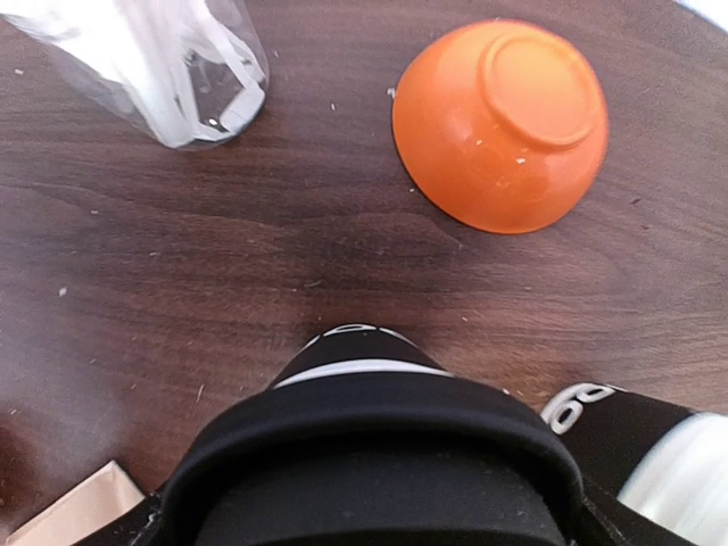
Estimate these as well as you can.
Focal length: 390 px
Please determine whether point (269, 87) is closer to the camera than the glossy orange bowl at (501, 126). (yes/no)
No.
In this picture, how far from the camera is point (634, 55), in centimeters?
Estimated at 19.7 centimeters.
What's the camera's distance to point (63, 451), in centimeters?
Close to 18.4 centimeters.
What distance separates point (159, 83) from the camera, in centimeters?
The depth is 11.8 centimeters.
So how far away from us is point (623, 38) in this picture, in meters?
About 0.196 meters.
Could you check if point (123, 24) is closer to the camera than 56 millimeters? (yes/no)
No.
